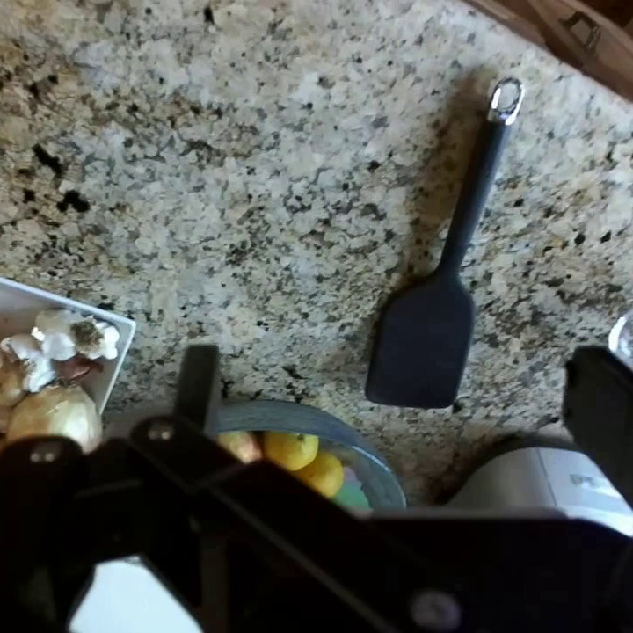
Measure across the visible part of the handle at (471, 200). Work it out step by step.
Actual span ≈ 17.0 cm
Endpoints: (446, 274), (513, 78)
Apparent span = √((513 − 446)² + (274 − 78)²) = 207 px
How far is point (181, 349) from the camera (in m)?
0.67
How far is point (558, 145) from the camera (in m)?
0.51
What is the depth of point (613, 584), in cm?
7.5
